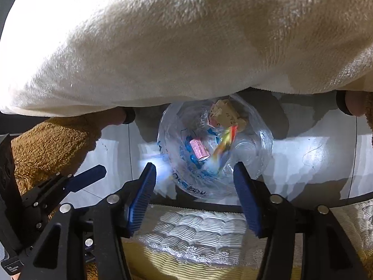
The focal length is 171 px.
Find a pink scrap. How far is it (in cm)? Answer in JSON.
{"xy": [200, 149], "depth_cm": 48.0}
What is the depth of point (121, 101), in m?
0.179
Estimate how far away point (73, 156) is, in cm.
29.3
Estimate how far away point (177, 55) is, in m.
0.085
